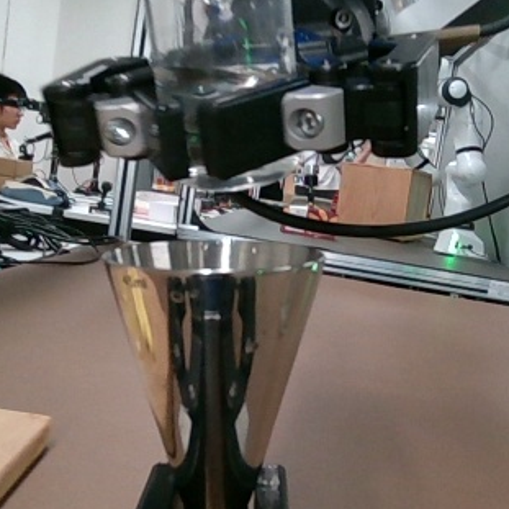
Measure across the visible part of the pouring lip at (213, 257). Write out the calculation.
Physical span ≈ 4.5 cm
Edges: (102, 257), (323, 257)
Span in the image = 323 - 102 = 221 px
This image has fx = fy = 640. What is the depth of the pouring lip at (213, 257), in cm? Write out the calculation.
Depth = focal length × physical span / span in the image = 640 × 4.5 / 221 = 13.0 cm
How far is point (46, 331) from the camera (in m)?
0.643
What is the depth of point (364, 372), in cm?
68.0
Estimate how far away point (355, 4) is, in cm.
24.3
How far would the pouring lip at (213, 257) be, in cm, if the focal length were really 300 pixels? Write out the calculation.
Depth = focal length × physical span / span in the image = 300 × 4.5 / 221 = 6.1 cm
